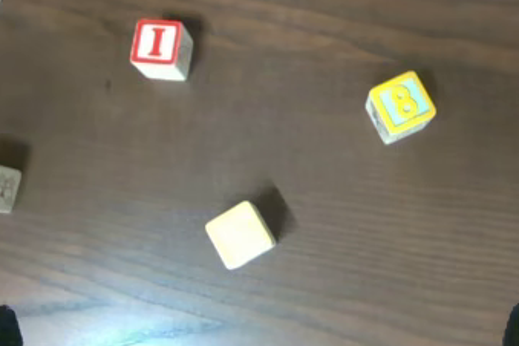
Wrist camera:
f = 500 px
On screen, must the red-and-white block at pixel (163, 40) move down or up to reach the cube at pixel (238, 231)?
down
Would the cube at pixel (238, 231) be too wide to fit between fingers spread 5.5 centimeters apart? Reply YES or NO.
NO
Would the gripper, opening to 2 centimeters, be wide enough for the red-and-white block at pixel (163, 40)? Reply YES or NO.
NO
